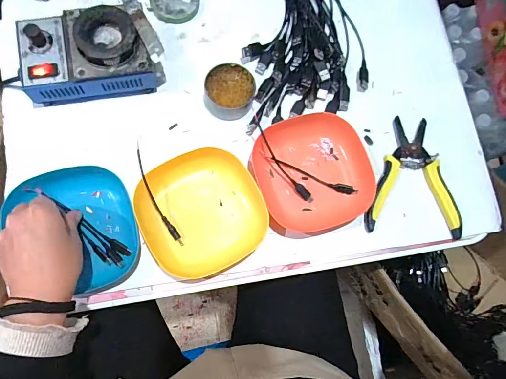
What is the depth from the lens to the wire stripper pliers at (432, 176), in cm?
44.6
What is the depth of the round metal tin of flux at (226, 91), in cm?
44.2
